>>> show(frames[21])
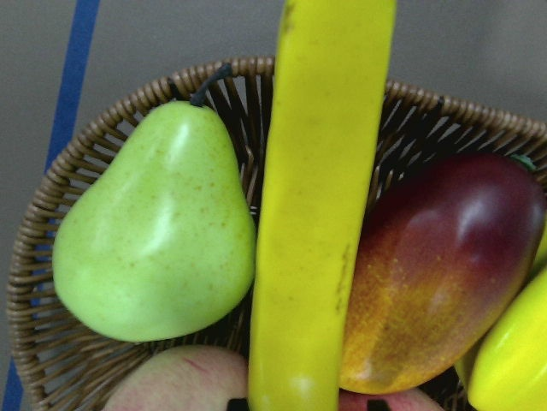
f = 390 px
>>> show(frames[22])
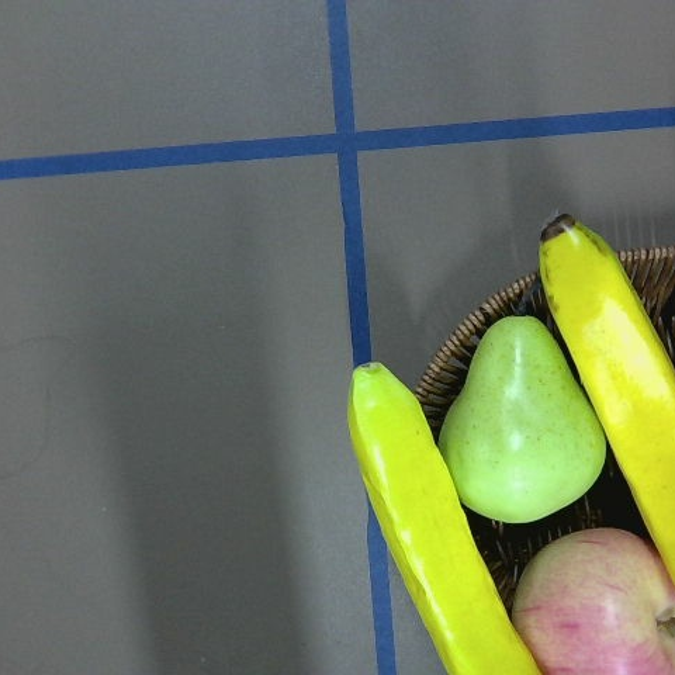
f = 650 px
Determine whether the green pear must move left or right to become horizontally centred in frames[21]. right
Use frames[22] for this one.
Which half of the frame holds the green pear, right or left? right
